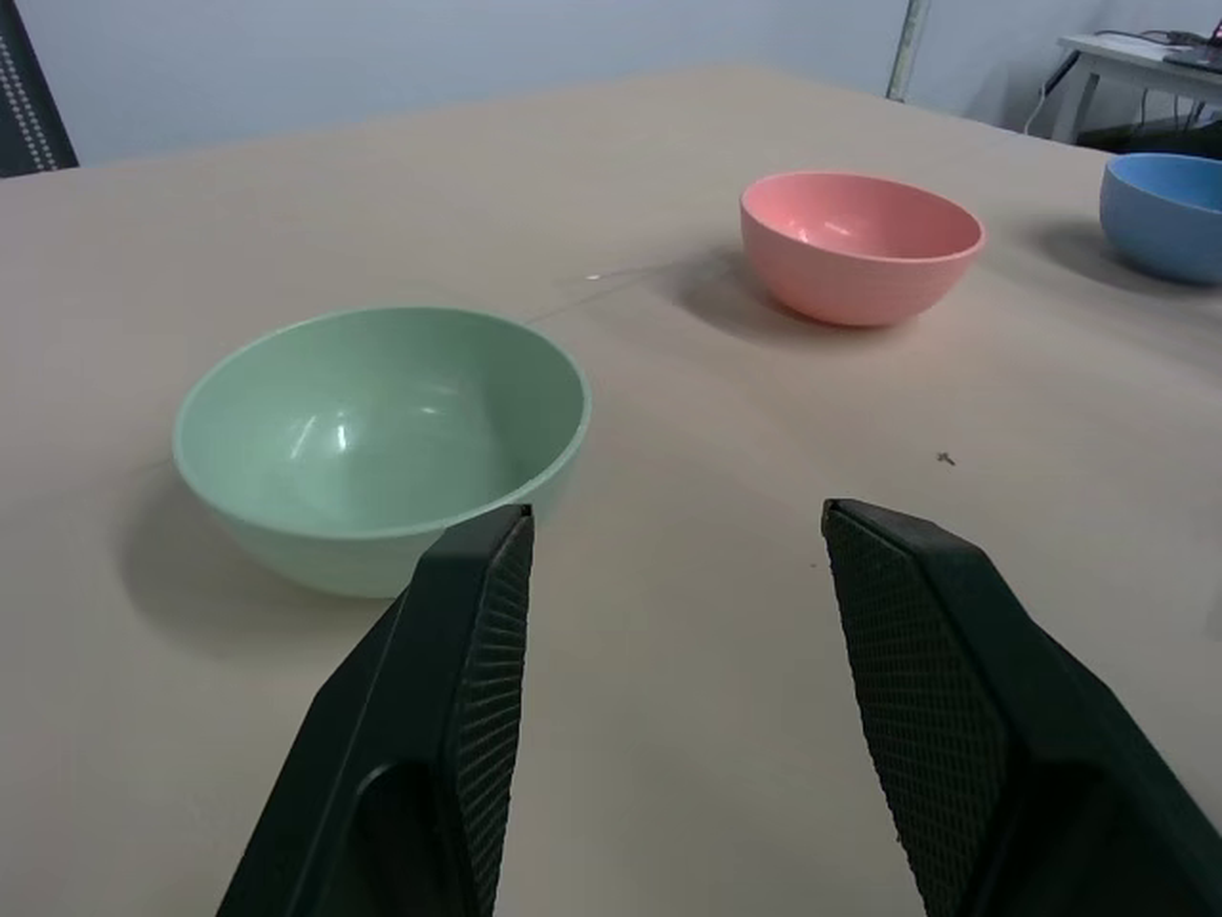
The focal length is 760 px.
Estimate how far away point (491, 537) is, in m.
0.08
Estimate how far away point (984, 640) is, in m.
0.07
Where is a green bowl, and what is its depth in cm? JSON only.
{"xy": [350, 434], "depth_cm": 31.0}
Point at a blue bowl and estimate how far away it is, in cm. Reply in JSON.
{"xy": [1159, 201], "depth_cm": 46.6}
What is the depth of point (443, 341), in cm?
31.6
